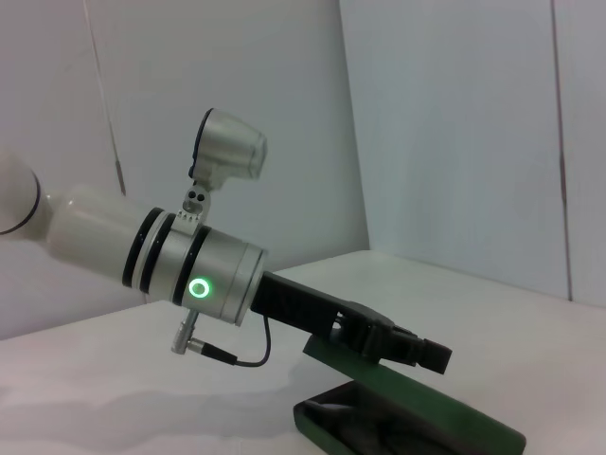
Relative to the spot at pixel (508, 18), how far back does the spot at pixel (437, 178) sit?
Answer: About 16.1 cm.
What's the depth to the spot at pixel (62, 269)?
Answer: About 75.7 cm.
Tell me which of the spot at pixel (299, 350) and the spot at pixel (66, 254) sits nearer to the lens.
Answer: The spot at pixel (66, 254).
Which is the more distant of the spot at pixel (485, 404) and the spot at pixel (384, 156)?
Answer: The spot at pixel (384, 156).
